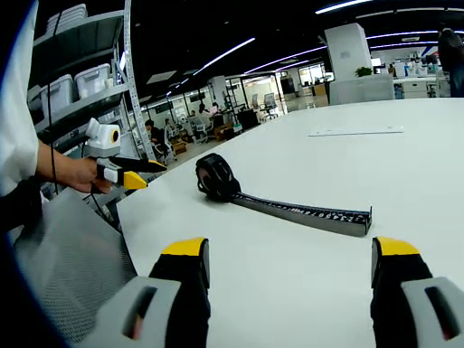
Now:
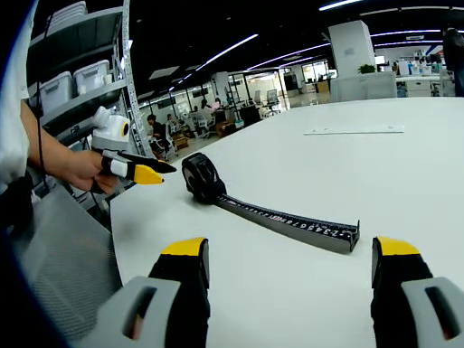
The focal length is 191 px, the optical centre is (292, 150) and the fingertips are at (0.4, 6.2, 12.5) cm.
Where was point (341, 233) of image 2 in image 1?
[356, 219]
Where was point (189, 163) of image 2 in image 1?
[205, 163]
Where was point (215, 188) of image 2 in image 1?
[231, 186]
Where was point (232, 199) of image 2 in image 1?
[248, 196]
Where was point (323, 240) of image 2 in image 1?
[339, 226]
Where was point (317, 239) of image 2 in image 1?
[333, 225]
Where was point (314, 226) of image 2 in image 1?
[331, 214]
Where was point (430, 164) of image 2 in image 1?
[429, 159]
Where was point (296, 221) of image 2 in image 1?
[313, 211]
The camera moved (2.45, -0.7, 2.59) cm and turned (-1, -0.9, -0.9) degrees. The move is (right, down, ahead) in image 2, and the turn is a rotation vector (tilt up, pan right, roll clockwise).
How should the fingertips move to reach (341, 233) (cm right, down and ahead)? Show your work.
Match in image 1: (356, 219)
Lens distortion: small
With the camera's turn undone = (356, 219) rotated by (1, 0.9, 0.9) degrees = (358, 217)
Parallax in x = 358 - 341 = 17 px
Pixels from centre = 358 - 292 = 66 px
Depth = (focal length × move right - pixels from centre × move ahead) / parallax = (191 × 2.45 - 66 × 2.59) / 17 = (467.95 - 170.94) / 17 = 297.01 / 17 = 17.5 cm
Right of the camera ≈ 4.9 cm
Down from the camera ≈ 8.4 cm
From the fingertips = (right, down, depth) - fingertips = (4.9, 8.4, 17.5) - (0.4, 6.2, 12.5) = (4.5, 2.2, 5.0) cm
Is that point where the fingertips would close? no
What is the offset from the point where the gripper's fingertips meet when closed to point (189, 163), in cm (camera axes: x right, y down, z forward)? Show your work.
Match in image 1: (205, 163)
Lens distortion: too large to triangulate
Depth ≈ 29.7 cm
Right of the camera ≈ -17.7 cm
Down from the camera ≈ 2.2 cm
From the fingertips = (right, down, depth) - fingertips = (-17.7, 2.2, 29.7) - (0.4, 6.2, 12.5) = (-18.1, -4.0, 17.2) cm
Is that point where the fingertips would close? no
